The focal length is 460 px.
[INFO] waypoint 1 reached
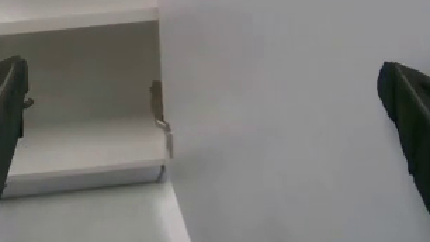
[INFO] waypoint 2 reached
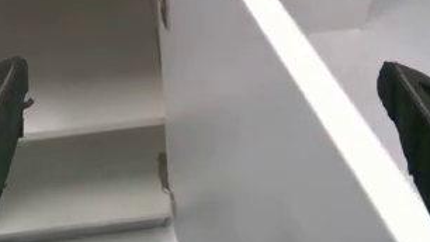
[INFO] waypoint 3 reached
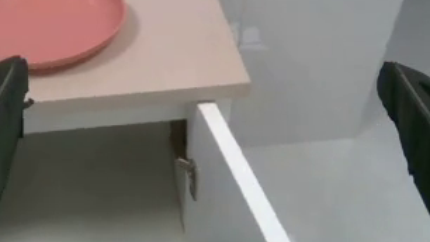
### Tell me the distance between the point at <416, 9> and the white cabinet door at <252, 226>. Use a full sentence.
Taking depth into account, the point at <416, 9> and the white cabinet door at <252, 226> are 171.8 cm apart.

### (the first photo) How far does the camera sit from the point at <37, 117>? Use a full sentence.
The point at <37, 117> lies at roughly 66.4 cm from the camera.

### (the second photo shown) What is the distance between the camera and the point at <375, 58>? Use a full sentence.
From the look of it, the point at <375, 58> is 120.9 cm from the camera.

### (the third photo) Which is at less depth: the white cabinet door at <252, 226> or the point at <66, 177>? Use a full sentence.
In the depth comparison of the white cabinet door at <252, 226> and the point at <66, 177>, the closer one is the white cabinet door at <252, 226>.

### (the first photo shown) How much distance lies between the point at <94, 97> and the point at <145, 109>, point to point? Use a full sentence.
Going straight from the point at <94, 97> to the point at <145, 109> covers 8.2 cm.

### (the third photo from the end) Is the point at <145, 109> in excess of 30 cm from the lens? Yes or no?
Yes.

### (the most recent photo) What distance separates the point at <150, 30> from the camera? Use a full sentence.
Relative to the camera, the point at <150, 30> sits at a depth of 49.1 cm.

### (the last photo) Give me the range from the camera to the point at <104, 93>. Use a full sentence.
The point at <104, 93> lies at roughly 42.4 cm from the camera.

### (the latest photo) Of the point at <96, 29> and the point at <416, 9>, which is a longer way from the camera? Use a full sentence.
Between the point at <96, 29> and the point at <416, 9>, the object deeper in the scene is the point at <416, 9>.

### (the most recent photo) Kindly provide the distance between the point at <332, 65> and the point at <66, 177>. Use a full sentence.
The actual distance between the point at <332, 65> and the point at <66, 177> is close to 82.4 cm.

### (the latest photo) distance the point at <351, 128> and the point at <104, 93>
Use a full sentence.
The point at <104, 93> lies at a distance from the point at <351, 128> of about 116.6 cm.

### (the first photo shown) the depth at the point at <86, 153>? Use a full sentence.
The camera sees the point at <86, 153> at a depth of 64.5 cm.

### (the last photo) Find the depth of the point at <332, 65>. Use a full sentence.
In camera coordinates, the point at <332, 65> has a depth of 130.7 cm.

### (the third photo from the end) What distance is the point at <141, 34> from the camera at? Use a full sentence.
The point at <141, 34> is at a depth of 74.9 cm.

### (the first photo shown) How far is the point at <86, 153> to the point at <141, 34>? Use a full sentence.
The distance separating the point at <86, 153> and the point at <141, 34> is roughly 22.7 cm.

